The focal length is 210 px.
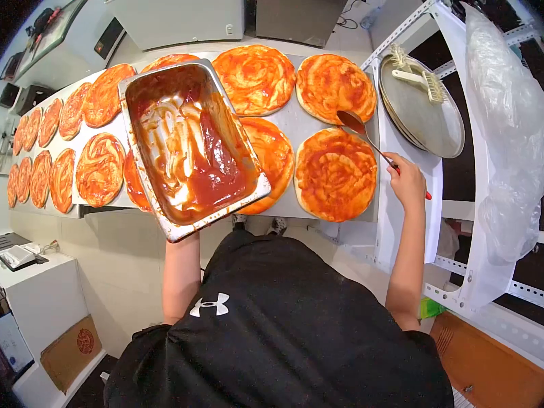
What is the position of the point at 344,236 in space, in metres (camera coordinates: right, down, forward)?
(0.322, 0.140, 0.877)

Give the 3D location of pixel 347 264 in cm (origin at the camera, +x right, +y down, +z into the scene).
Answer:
(56.8, 45.8, 145.6)

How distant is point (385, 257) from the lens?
48.5 cm

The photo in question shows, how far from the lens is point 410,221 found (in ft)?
1.06

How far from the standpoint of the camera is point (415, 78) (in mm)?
420

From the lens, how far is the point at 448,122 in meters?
0.45

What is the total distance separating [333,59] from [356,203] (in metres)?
0.45

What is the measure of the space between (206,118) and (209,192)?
129mm

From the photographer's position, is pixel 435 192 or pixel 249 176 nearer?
pixel 249 176

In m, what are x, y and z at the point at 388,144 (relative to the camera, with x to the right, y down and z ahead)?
(0.325, -0.171, 0.503)

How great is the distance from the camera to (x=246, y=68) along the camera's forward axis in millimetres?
491

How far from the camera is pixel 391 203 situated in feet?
1.63

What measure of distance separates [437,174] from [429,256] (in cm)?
27.5

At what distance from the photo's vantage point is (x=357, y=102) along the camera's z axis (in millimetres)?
514

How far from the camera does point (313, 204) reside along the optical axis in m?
0.51

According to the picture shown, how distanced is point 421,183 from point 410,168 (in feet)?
0.13

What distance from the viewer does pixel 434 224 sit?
0.53 meters

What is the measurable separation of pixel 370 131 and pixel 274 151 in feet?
1.05

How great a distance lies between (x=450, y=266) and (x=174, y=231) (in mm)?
723
